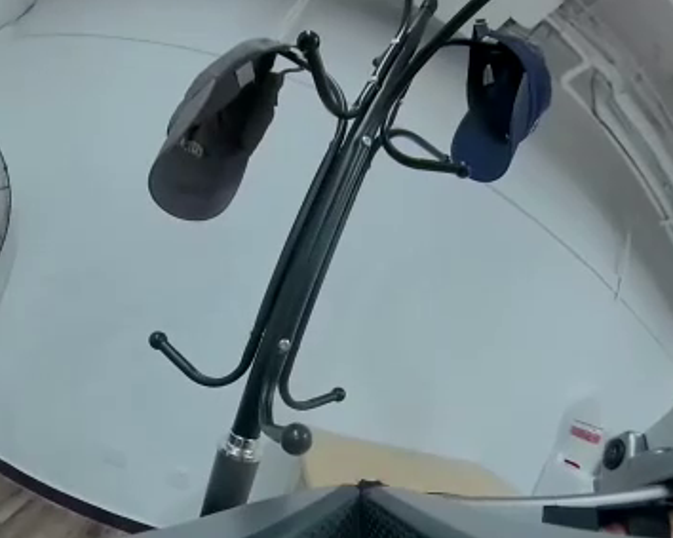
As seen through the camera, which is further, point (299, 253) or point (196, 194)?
point (196, 194)

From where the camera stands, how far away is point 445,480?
953mm

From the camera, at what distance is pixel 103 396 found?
3.040ft

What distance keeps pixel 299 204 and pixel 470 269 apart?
91.6 centimetres

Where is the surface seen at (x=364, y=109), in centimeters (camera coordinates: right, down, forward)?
(3.1, -20.0, 35.4)

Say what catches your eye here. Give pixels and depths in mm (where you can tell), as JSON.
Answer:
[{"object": "coat rack", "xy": [301, 261], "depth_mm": 312}, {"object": "grey cap", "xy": [213, 132], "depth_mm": 428}, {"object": "blue cap", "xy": [508, 90]}]

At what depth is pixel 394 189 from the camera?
1410mm

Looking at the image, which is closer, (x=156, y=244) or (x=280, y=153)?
(x=156, y=244)

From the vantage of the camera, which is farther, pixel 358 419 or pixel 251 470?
pixel 358 419

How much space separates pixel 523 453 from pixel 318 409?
1415 mm

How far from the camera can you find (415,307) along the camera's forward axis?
1.32 meters

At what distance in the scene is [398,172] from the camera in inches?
56.48

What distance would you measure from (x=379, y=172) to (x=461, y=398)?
121.6cm

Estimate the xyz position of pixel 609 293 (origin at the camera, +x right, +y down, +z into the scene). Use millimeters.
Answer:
(2218, 64, 1809)

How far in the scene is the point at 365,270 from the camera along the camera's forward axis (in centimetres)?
129.5

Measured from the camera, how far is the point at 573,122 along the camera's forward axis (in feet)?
5.79

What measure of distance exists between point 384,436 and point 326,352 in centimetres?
50.2

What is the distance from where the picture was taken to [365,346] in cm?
122.8
